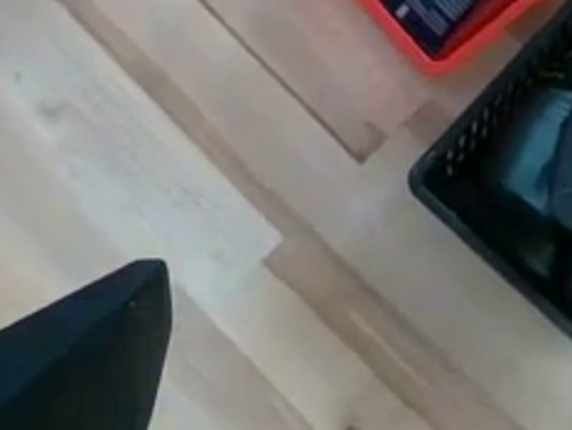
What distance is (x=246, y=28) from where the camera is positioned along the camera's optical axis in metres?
0.34

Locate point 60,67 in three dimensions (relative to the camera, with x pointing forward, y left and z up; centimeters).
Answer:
(34.6, 9.4, 6.3)

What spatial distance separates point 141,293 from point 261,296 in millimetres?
232

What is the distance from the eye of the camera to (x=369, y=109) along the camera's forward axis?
333mm

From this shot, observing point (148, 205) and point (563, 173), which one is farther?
point (148, 205)

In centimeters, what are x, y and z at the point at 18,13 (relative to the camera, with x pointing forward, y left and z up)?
(35.0, 11.3, 8.7)

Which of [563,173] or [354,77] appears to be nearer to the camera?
[563,173]

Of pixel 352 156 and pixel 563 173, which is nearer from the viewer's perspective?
pixel 563 173

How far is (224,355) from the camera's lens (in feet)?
1.07

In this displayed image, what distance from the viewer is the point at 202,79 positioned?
13.40 inches

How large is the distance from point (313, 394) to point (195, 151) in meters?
0.11

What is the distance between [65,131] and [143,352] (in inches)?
10.19

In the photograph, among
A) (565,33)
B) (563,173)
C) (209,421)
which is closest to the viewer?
(563,173)

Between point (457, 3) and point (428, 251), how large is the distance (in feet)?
0.34

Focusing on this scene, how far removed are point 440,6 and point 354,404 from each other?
0.17 m

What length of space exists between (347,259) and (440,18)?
0.11m

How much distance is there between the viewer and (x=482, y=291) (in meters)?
0.32

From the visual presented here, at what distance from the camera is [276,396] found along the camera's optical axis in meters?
0.32

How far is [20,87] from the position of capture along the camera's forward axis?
0.35 meters

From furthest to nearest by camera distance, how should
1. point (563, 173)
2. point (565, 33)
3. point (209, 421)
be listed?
point (209, 421), point (565, 33), point (563, 173)

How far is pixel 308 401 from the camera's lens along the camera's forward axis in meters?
0.32

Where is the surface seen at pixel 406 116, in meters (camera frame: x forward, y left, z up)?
(0.331, -0.051, 0.042)

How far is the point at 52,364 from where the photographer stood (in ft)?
0.26
